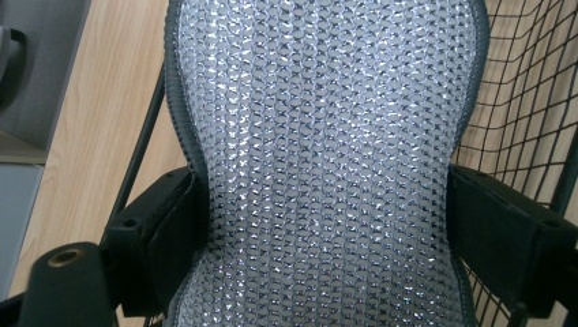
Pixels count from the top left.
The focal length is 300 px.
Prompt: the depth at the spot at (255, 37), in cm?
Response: 7.6 centimetres

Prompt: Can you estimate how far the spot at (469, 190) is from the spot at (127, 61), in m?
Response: 0.301 metres

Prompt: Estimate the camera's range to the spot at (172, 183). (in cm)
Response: 7.9 centimetres

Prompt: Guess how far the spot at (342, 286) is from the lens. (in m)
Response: 0.081 metres

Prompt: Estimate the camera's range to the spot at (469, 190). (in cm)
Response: 7.6 centimetres

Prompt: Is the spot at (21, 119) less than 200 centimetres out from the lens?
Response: Yes

